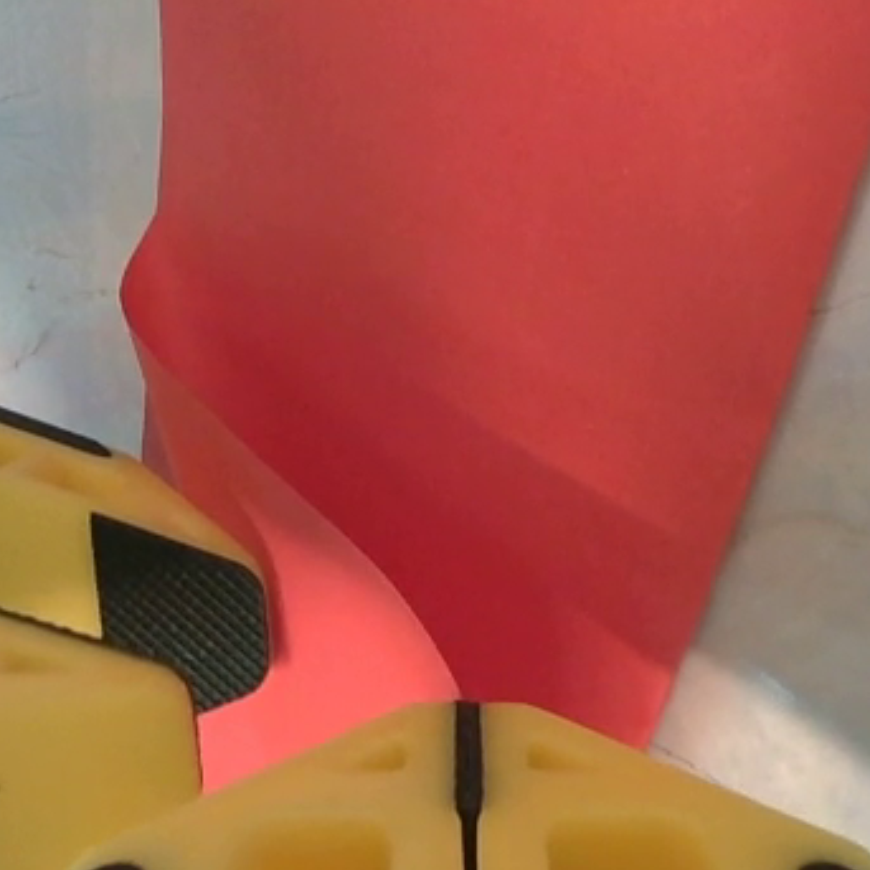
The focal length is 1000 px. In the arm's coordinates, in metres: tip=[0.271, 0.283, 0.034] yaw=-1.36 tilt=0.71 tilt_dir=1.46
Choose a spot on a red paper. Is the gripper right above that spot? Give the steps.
Red paper: at (531, 49)
Spot straight below the gripper: (601, 656)
Gap right in the image ≈ -0.009 m
Gap up in the image ≈ 0.064 m
Image right, in the arm's axes = (cos(yaw), sin(yaw)) = (cos(-1.36), sin(-1.36)) = (0.209, -0.978)
Image up, in the arm's axes = (-sin(yaw), cos(yaw)) = (0.978, 0.209)
Move = gap right · image right + gap up · image up = -0.009 · (0.209, -0.978) + 0.064 · (0.978, 0.209) = (0.061, 0.022) m
Goal = tip + move = (0.271, 0.283) + (0.061, 0.022) = (0.332, 0.305) m
Distance to move = √(0.061² + 0.022²) = 0.065 m
Lined up (within 0.02 m)? 0.065 ≥ 0.02, so no
